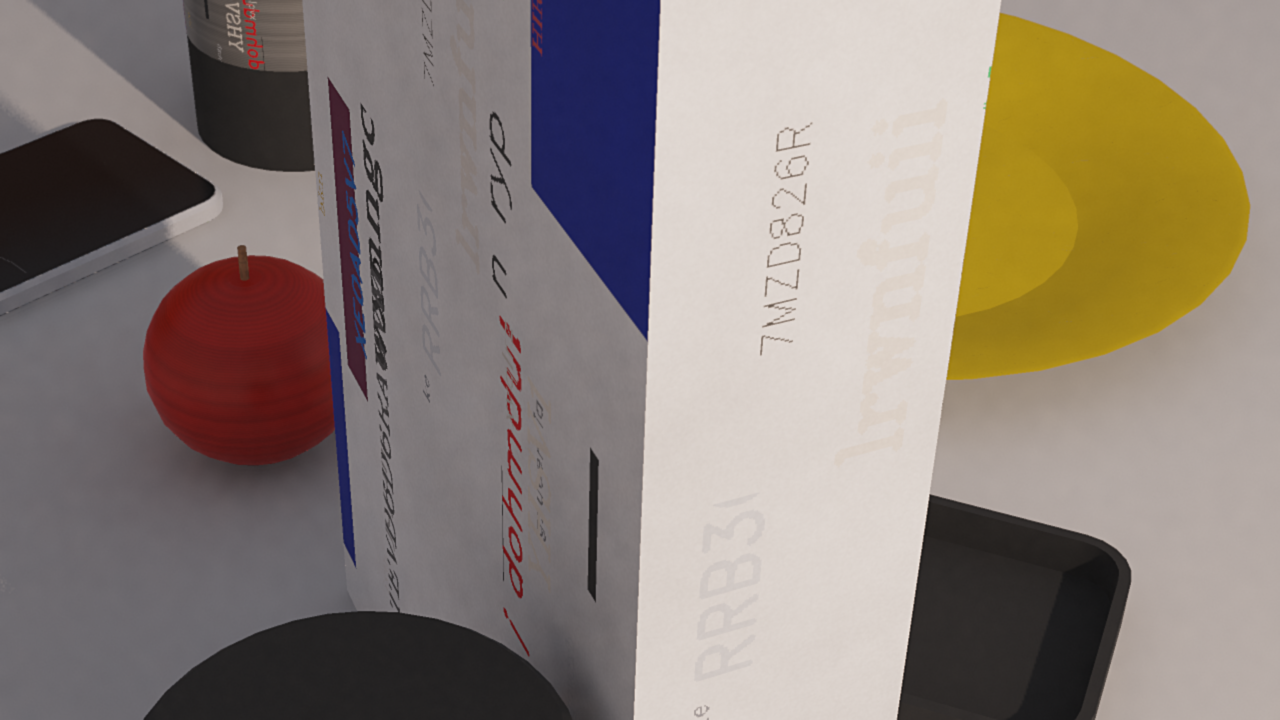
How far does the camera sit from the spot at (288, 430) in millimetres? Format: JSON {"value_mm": 568}
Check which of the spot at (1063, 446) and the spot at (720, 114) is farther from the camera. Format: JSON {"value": "spot at (1063, 446)"}
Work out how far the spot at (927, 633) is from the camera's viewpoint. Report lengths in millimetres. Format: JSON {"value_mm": 540}
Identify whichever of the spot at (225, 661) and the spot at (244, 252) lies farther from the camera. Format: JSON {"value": "spot at (244, 252)"}
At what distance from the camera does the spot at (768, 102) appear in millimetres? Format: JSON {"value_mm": 281}
